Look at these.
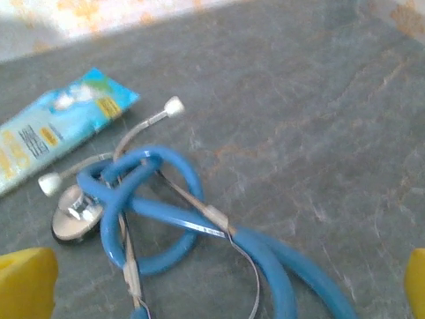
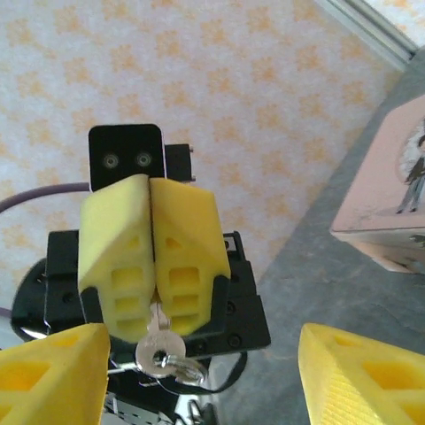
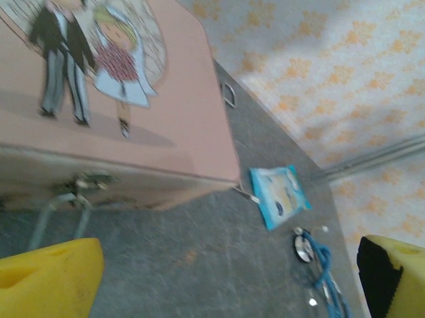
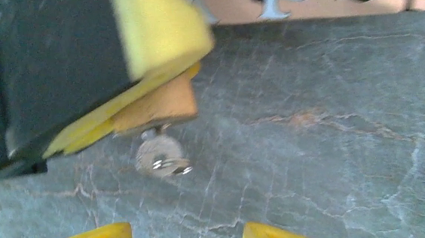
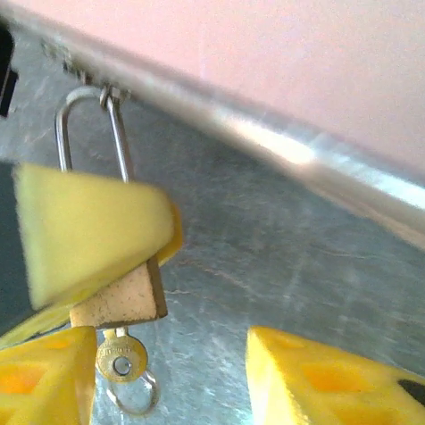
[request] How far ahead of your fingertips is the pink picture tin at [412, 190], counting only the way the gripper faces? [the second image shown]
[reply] Looks like 8.3 in.
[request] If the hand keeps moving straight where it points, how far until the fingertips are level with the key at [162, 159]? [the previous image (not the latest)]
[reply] 0.8 in or so.
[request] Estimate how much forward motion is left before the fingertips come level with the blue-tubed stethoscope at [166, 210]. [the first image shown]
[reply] Looks like 3.0 in.
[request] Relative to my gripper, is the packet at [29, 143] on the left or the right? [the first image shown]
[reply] Left, as far as I can tell.
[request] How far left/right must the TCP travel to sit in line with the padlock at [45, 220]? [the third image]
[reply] Just about 4.5 in to the left.
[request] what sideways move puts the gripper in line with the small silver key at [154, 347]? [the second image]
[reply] It comes to 0.7 in to the left.
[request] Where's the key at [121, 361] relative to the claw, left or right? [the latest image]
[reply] Going by the photo, left.
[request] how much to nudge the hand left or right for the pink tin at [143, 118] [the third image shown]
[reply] Just about 1.9 in to the left.
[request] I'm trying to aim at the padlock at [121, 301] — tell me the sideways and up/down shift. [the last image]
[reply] The offset is 0.6 in to the left and 0.2 in up.
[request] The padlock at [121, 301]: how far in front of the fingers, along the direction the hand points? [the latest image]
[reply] Approx. 0.4 in.
